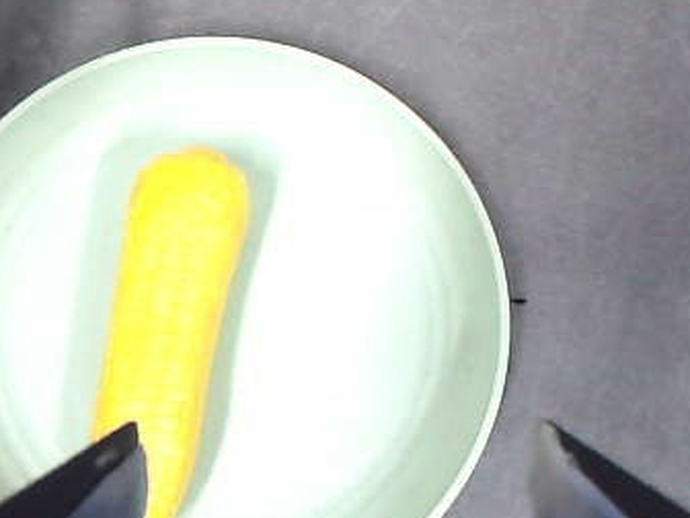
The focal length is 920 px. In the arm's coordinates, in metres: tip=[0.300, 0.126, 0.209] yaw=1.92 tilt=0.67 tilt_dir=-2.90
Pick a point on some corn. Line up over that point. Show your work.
Corn: pixel (187, 218)
Going straight down, the gripper lands at: (287, 503)
Gap right in the image: about -0.036 m
Gap up in the image: about 0.088 m
Image right, in the arm's axes = (cos(yaw), sin(yaw)) = (cos(1.92), sin(1.92)) = (-0.342, 0.940)
Image up, in the arm's axes = (-sin(yaw), cos(yaw)) = (-0.940, -0.342)
Move = gap right * image right + gap up * image up = -0.036 * (-0.342, 0.940) + 0.088 * (-0.940, -0.342) = (-0.070, -0.064) m
Goal = tip + move = (0.300, 0.126) + (-0.070, -0.064) = (0.230, 0.062) m
Length of the move = sqrt((-0.070)^2 + (-0.064)^2) = 0.095 m
Lined up before the move (within 0.02 m)? 0.095 >= 0.02, so no
